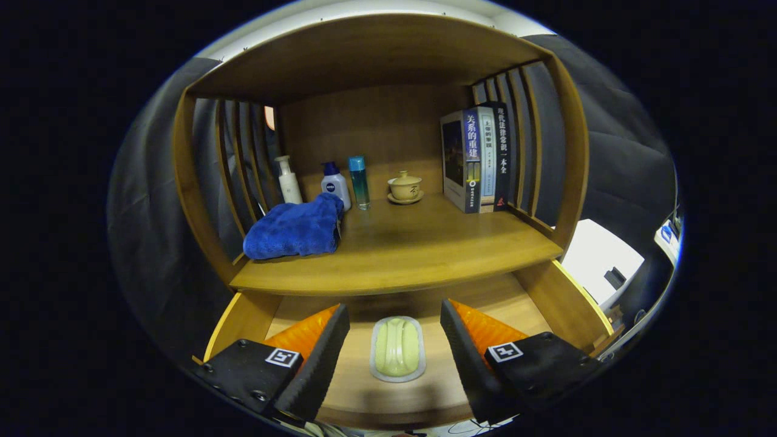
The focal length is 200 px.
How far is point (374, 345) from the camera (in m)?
0.254
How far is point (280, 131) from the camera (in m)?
0.405
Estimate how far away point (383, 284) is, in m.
0.226
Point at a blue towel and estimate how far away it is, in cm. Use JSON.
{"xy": [295, 230], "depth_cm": 27.1}
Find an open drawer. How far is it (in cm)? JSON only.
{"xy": [546, 297], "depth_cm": 23.8}
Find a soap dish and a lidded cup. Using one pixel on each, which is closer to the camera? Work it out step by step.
Soap dish: at (397, 348), depth ≈ 22.5 cm
Lidded cup: at (405, 187), depth ≈ 43.9 cm
Comparison: 22.5 < 43.9
Closer: soap dish
